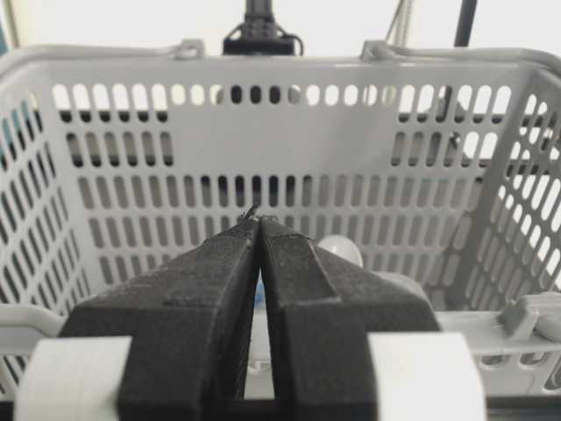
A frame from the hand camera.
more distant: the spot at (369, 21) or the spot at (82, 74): The spot at (369, 21)
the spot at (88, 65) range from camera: 38.2 cm
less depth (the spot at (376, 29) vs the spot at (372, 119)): The spot at (372, 119)
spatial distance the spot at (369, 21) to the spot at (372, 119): 65.8 cm
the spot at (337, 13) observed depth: 100.6 cm
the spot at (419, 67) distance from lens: 38.4 cm
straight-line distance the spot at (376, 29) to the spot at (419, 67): 68.5 cm
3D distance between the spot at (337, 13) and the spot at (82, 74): 71.7 cm
